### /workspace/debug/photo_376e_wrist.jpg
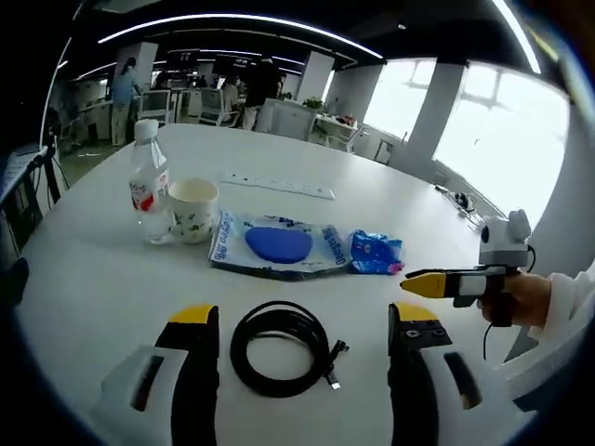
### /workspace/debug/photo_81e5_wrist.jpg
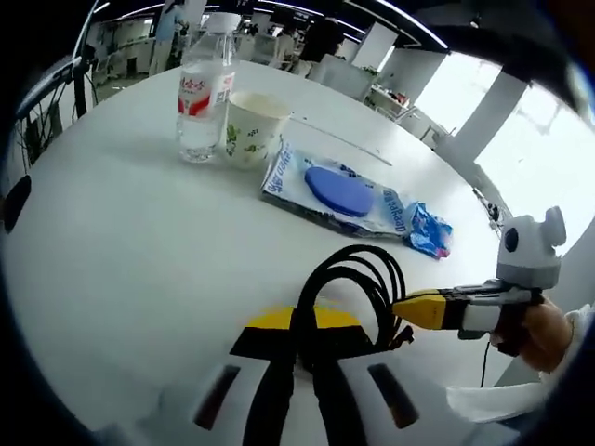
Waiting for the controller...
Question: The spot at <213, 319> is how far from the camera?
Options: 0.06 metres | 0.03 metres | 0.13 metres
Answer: 0.13 metres

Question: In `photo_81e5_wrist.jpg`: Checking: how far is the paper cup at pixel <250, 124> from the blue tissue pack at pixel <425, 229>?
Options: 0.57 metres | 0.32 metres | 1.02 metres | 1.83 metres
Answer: 0.32 metres

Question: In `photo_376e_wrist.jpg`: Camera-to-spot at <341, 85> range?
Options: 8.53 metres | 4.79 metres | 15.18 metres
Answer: 4.79 metres

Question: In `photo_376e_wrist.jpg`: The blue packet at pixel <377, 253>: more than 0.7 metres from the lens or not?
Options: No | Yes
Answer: No

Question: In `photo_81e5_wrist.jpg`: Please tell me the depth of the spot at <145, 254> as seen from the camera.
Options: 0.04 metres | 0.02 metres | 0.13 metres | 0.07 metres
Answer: 0.13 metres

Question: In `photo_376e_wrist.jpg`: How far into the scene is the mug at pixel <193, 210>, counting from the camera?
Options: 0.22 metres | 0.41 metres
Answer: 0.22 metres

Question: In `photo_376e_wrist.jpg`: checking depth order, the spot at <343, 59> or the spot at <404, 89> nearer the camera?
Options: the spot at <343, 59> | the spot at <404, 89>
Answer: the spot at <404, 89>

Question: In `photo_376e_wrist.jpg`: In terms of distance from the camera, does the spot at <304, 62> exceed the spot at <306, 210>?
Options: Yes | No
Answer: Yes

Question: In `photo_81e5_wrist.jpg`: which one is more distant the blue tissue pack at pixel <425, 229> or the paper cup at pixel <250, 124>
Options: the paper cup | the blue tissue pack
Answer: the blue tissue pack

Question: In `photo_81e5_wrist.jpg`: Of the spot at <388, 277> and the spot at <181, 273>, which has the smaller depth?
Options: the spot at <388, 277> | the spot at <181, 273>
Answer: the spot at <181, 273>

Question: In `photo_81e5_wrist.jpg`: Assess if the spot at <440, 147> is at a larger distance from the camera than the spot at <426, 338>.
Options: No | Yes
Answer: Yes

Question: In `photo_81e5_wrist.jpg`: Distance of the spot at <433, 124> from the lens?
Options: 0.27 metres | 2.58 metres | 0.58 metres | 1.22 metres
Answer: 2.58 metres

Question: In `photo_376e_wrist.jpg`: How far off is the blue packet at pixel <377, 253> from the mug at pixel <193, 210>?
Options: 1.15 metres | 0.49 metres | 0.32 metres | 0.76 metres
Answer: 0.32 metres

